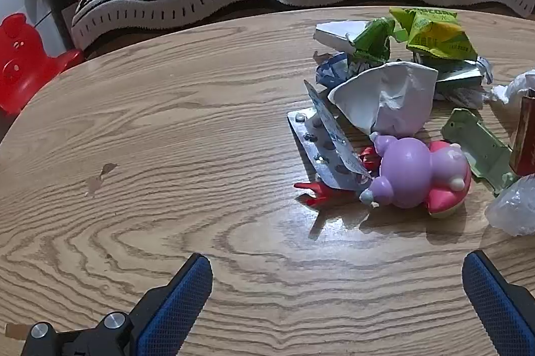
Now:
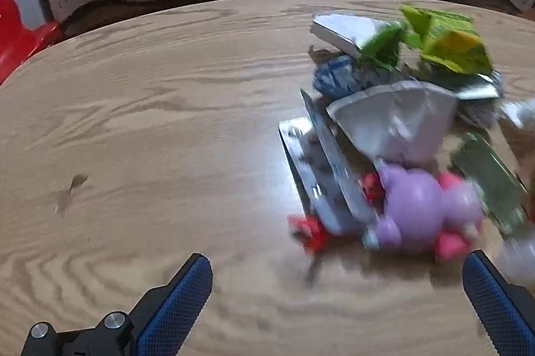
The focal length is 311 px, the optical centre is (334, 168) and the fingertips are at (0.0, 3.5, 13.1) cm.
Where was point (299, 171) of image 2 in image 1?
[305, 146]
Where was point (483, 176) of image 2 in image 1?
[474, 147]
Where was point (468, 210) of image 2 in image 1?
[454, 165]
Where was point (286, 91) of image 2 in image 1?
[294, 88]
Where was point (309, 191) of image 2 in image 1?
[313, 162]
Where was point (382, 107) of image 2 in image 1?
[372, 86]
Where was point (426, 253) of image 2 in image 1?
[419, 206]
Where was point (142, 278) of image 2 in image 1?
[162, 243]
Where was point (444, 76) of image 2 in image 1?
[433, 64]
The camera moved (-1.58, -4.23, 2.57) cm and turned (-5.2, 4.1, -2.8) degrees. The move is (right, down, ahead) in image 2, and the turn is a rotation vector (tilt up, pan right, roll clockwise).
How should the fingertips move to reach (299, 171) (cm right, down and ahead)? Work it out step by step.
Match in image 1: (305, 146)
Lens distortion: small
With the camera's turn undone = (305, 146) rotated by (5.2, -4.1, 2.8) degrees = (284, 115)
Parallax in y = 115 - 171 = -56 px
Pixels from centre = 115 - 168 = -53 px
Depth = (focal length × move down - pixels from centre × move ahead) / parallax = (311 × (-4.23) - (-53) × 2.57) / (-56) = (-1315.53 - (-136.21)) / (-56) = -1179.32 / (-56) = 21.1 cm
Right of the camera = (x - centre x) × depth / focal length = (299 - 334) × 21.1 / 311 = -2.4 cm
Down from the camera = (y - centre y) × depth / focal length = (171 - 168) × 21.1 / 311 = 0.2 cm
Offset = (right, down, depth) - fingertips = (-2.4, 0.2, 21.1) - (0.0, 3.5, 13.1) = (-2.4, -3.3, 8.0) cm
Is that point where the fingertips would close? no
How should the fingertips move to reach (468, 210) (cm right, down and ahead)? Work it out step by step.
Match in image 1: (454, 165)
Lens distortion: small
With the camera's turn undone = (454, 165) rotated by (5.2, -4.1, 2.8) degrees = (430, 142)
Parallax in y = 142 - 210 = -68 px
Pixels from centre = 142 - 168 = -26 px
Depth = (focal length × move down - pixels from centre × move ahead) / parallax = (311 × (-4.23) - (-26) × 2.57) / (-68) = (-1315.53 - (-66.82)) / (-68) = -1248.71 / (-68) = 18.4 cm
Right of the camera ≈ 8.6 cm
Down from the camera ≈ 2.7 cm
Offset = (right, down, depth) - fingertips = (8.6, 2.7, 18.4) - (0.0, 3.5, 13.1) = (8.6, -0.8, 5.3) cm
Is that point where the fingertips would close? no
